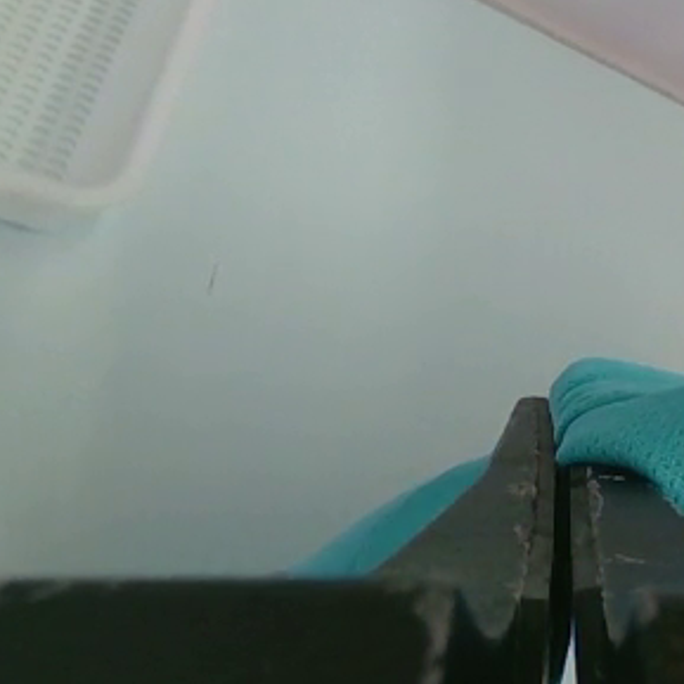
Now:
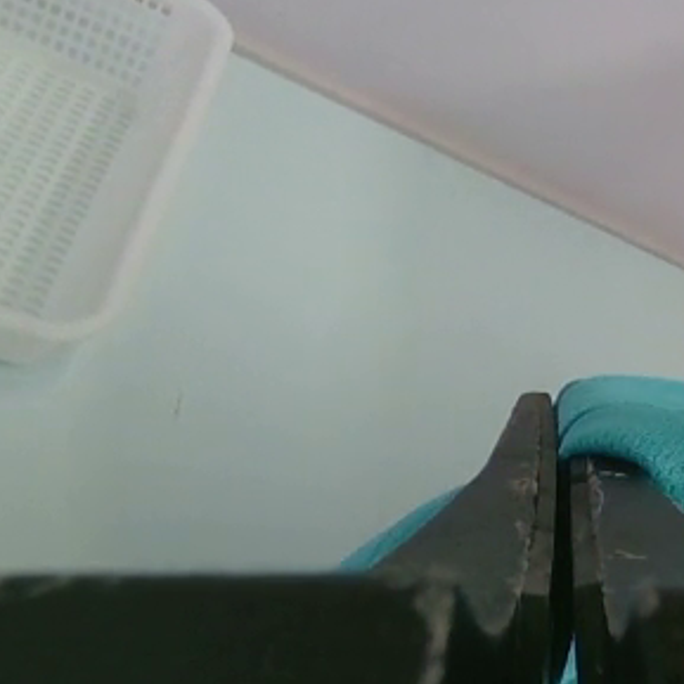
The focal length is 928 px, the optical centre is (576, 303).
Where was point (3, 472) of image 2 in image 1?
[33, 344]
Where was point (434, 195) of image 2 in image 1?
[480, 53]
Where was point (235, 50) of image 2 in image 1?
out of view
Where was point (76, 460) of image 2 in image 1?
[108, 332]
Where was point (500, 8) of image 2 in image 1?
out of view
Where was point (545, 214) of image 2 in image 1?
[598, 75]
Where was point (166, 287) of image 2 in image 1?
[197, 150]
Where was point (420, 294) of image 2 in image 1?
[465, 161]
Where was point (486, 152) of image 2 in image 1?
[536, 7]
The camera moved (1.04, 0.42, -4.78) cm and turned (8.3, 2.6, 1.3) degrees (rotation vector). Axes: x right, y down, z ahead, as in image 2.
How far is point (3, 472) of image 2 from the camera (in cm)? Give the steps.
Match in image 1: (33, 344)
Lens distortion: too large to triangulate
Depth by eye: about 56.4 cm
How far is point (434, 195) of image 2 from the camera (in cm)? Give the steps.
Match in image 1: (480, 53)
Lens distortion: small
Without the rotation = (480, 53) rotated by (-8.3, -2.6, -1.3) degrees = (436, 194)
Shift in x = 436 - 434 = 2 px, too small to triangulate
Depth by eye: about 94.5 cm
